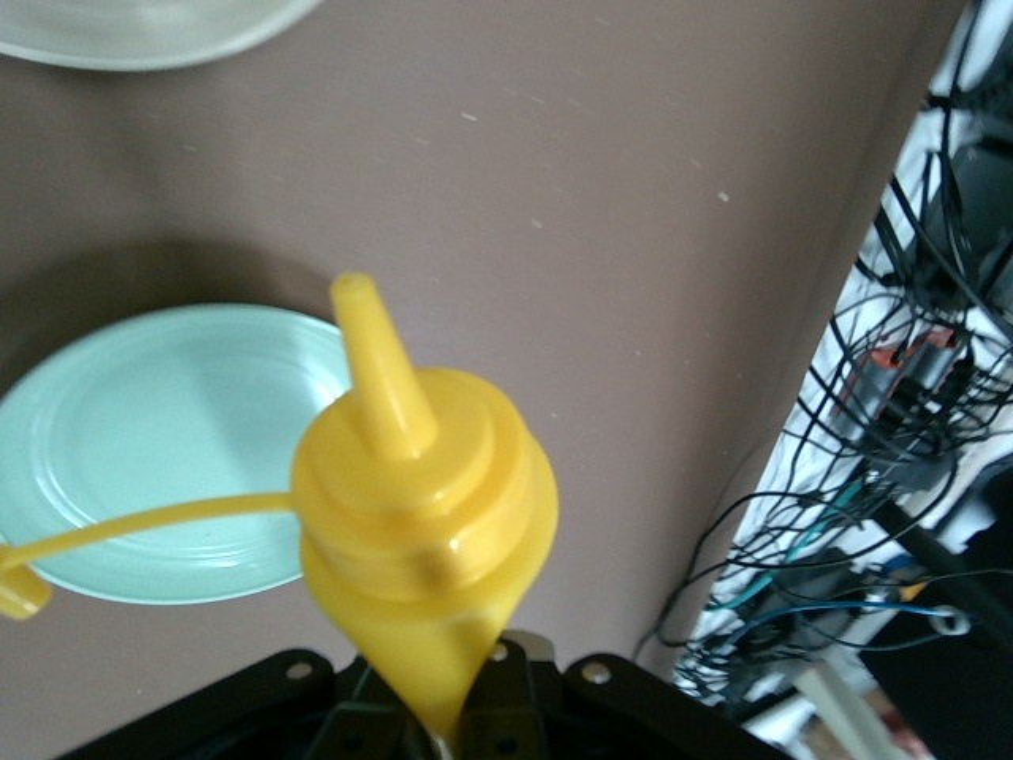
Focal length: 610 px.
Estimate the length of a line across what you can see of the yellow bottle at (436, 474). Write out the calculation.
True span ≈ 4.4 cm
Endpoints: (309, 586), (514, 407)
Apparent span = √((514 - 309)² + (586 - 407)²) = 272 px
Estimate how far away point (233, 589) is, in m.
0.36
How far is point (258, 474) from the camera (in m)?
0.34
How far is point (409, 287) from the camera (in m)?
0.31
